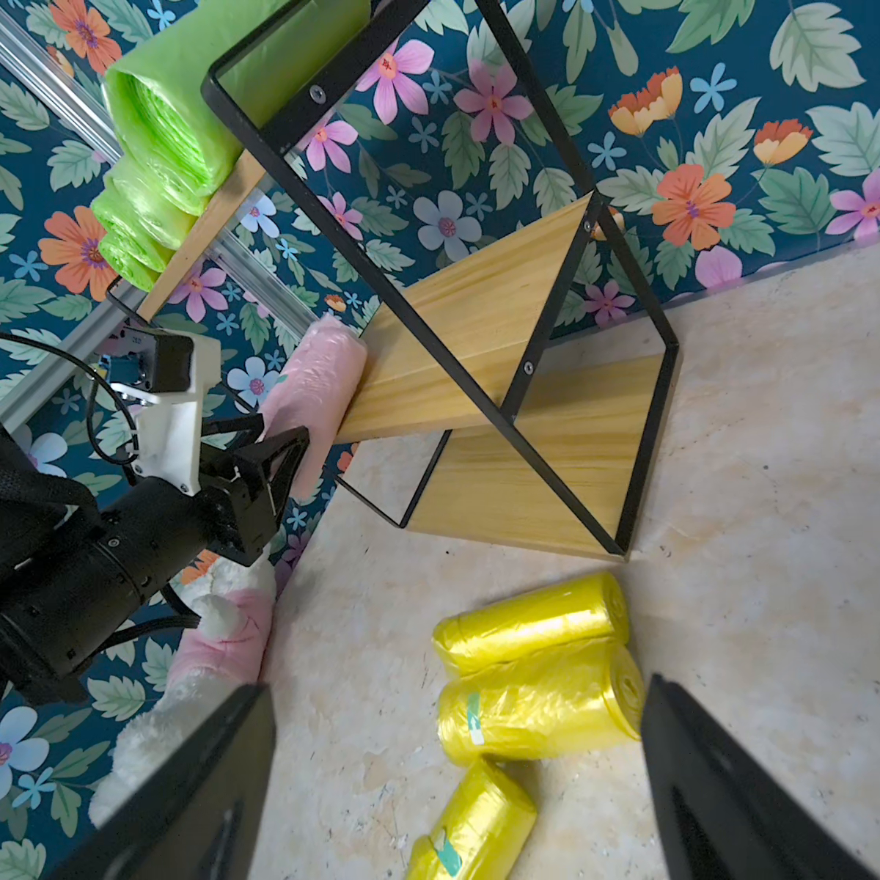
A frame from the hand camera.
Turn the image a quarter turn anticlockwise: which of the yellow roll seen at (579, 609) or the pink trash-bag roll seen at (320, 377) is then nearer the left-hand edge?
the pink trash-bag roll

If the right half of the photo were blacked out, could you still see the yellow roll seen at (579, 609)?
no

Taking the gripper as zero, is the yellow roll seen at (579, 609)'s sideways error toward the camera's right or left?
right

